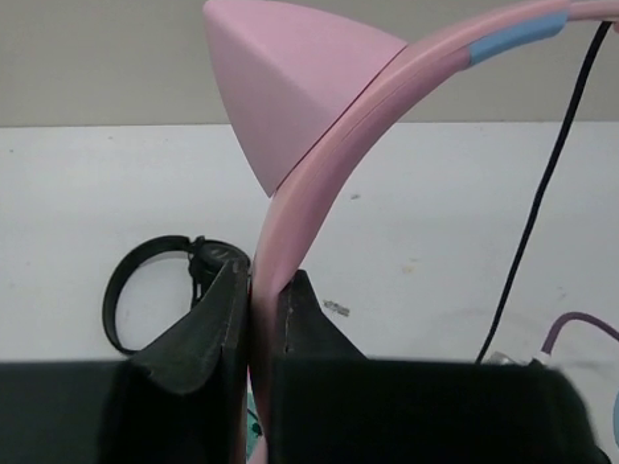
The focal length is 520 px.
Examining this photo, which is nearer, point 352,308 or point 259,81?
point 259,81

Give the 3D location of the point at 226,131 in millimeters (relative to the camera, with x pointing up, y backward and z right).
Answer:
(150, -767, -123)

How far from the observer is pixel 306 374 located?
0.035m

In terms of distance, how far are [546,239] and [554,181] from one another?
103 mm

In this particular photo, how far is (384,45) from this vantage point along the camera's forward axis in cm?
11.9

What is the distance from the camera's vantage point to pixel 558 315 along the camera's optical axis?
1.927 feet

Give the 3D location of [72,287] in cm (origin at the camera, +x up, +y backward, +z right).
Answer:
(-6.6, -60.7, -28.3)

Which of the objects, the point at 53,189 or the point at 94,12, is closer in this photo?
the point at 94,12

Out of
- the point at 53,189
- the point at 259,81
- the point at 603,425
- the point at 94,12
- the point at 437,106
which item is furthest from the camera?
the point at 437,106

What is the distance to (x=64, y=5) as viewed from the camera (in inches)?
24.17

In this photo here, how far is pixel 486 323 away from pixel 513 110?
34.4 cm

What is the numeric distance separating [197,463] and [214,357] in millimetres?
22

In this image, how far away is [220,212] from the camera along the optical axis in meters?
0.675

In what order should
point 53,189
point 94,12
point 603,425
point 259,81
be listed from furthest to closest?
point 53,189 → point 94,12 → point 603,425 → point 259,81

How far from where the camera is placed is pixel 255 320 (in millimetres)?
118

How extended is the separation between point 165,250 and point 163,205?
8.8 centimetres

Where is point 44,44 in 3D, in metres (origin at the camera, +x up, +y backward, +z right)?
(0.246, -0.657, -0.348)

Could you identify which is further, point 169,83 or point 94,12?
point 169,83

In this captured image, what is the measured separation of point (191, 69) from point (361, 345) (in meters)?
0.425

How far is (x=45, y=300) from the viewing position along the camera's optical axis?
0.596m

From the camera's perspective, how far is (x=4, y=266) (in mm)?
623

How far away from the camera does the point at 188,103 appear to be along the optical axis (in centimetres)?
74.3

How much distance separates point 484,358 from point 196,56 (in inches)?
20.10
